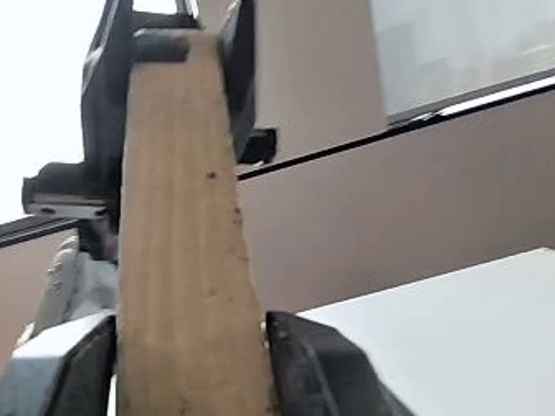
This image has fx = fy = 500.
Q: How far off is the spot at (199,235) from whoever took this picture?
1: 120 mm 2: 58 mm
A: 1
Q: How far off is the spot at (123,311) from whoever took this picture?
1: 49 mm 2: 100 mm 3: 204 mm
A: 2
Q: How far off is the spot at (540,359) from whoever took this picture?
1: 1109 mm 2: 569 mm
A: 2
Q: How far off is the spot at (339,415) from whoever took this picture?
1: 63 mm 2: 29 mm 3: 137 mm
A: 1
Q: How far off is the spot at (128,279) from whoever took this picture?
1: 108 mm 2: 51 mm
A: 1
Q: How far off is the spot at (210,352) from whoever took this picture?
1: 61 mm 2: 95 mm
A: 2
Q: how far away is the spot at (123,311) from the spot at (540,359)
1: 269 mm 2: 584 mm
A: 2
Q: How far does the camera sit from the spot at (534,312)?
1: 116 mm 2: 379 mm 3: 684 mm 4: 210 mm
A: 3
